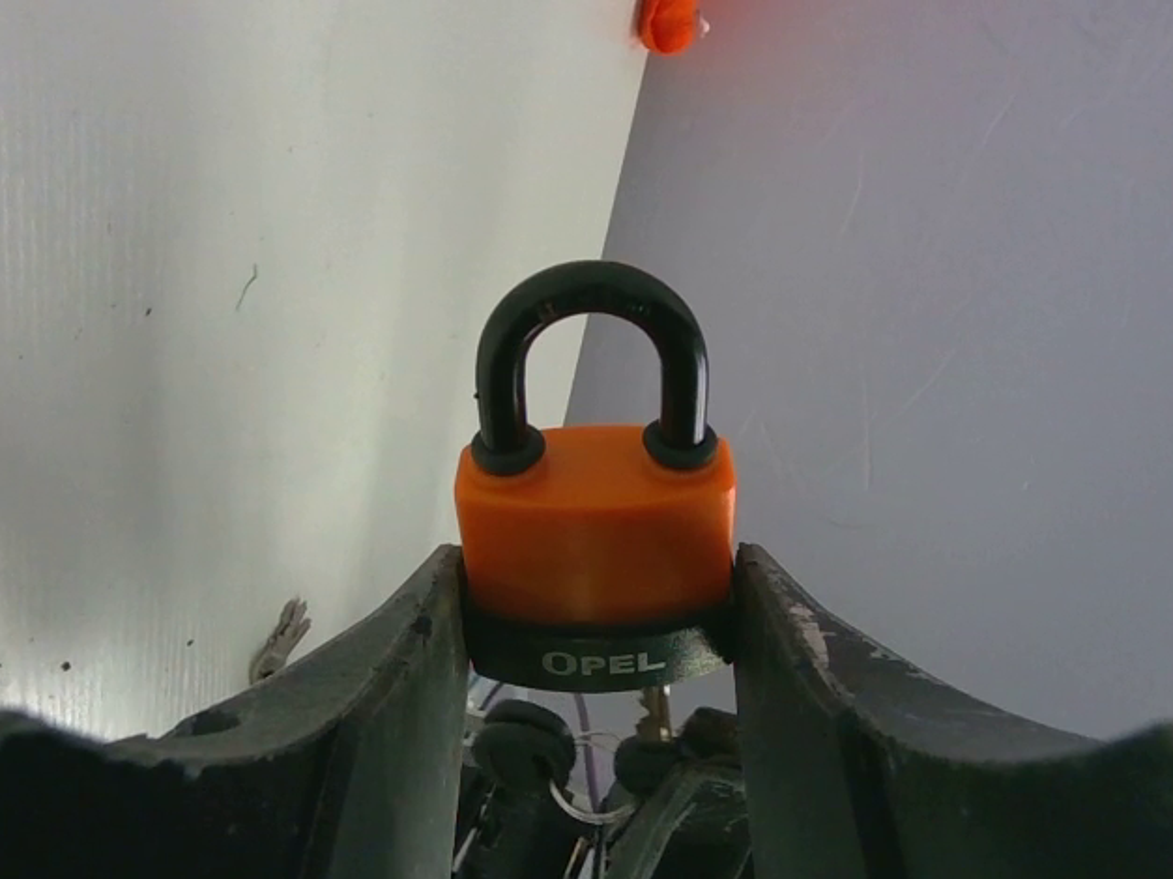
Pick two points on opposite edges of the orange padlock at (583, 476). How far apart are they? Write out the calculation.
Physical span ≈ 4.1 cm
Edge pixels: (457, 476), (734, 476)
Apparent span = 734 - 457 = 277 px
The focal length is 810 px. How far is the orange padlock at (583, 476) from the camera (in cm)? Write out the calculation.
Distance = focal length × physical span / apparent span = 810 × 4.1 / 277 = 12.0 cm
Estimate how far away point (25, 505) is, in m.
0.223
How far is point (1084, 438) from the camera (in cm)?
63.3
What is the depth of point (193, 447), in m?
0.277
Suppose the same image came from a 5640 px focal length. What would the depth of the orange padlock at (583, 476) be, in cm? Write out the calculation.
Distance = focal length × physical span / apparent span = 5640 × 4.1 / 277 = 83.5 cm
